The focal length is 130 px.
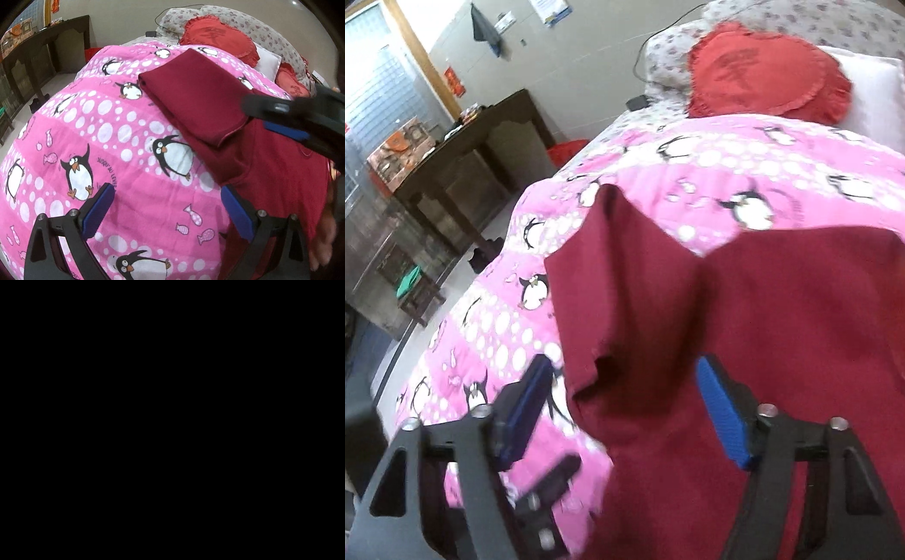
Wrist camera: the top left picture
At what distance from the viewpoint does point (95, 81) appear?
0.623ft

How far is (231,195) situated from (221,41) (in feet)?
2.226

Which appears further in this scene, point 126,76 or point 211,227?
point 126,76

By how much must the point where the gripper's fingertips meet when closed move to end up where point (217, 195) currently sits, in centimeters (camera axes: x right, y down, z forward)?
(5.7, 2.0, 0.3)

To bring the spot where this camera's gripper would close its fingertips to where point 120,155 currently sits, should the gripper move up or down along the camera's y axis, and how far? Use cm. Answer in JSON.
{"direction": "up", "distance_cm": 2.6}

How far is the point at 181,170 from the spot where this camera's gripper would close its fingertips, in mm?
23

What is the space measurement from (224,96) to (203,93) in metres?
0.026

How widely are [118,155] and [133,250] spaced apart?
3.94 inches

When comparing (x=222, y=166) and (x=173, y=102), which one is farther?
(x=173, y=102)

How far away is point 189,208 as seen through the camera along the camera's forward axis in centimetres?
12.4

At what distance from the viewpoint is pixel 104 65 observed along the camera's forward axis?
23.5 centimetres

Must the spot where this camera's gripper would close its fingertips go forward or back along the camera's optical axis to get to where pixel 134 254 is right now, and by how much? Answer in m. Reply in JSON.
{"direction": "back", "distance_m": 0.040}

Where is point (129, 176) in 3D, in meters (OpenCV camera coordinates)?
(-0.038, 0.030, 0.129)

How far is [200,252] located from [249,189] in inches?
3.45

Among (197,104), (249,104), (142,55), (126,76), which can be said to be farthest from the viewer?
(142,55)

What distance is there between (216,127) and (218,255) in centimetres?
13.7

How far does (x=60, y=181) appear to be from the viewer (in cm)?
10.4

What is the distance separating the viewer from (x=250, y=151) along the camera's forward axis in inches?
6.05

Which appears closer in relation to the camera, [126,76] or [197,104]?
[197,104]

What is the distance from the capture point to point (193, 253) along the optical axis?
9.8 centimetres

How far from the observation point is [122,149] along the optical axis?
0.462ft

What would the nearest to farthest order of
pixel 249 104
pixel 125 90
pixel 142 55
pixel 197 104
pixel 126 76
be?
pixel 249 104, pixel 197 104, pixel 125 90, pixel 126 76, pixel 142 55

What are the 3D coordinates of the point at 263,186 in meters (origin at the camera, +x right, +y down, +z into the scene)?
(0.122, 0.050, 0.130)

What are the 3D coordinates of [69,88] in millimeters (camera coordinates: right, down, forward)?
(-202, -122, 198)

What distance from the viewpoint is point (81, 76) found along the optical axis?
0.250 metres

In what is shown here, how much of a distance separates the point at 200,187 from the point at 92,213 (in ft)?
0.358

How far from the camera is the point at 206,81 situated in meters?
0.144
